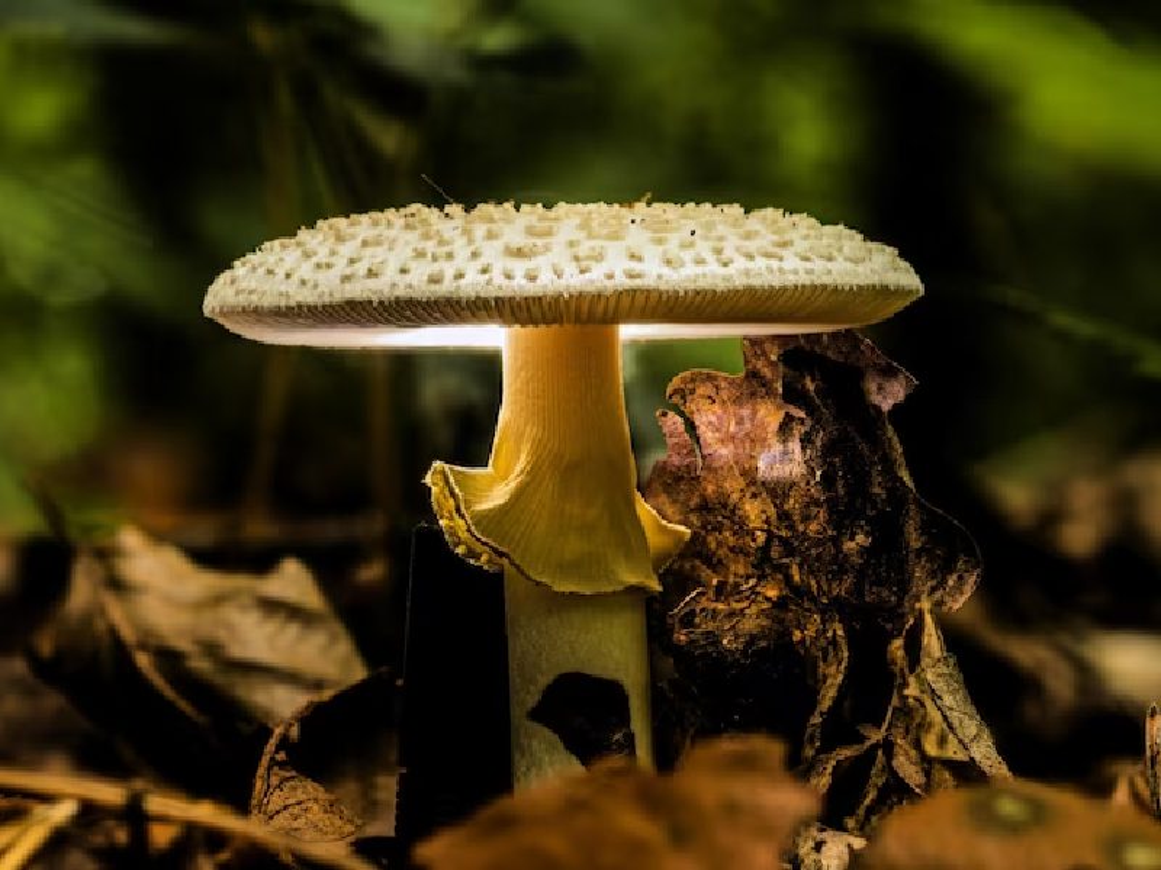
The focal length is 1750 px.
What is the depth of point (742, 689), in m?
0.217
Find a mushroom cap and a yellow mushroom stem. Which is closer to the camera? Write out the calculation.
Mushroom cap: pixel (559, 273), depth ≈ 17.9 cm
Yellow mushroom stem: pixel (562, 529), depth ≈ 21.7 cm
Depths: 17.9 < 21.7
Closer to the camera: mushroom cap
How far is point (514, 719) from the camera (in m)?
0.223
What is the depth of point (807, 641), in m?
0.217
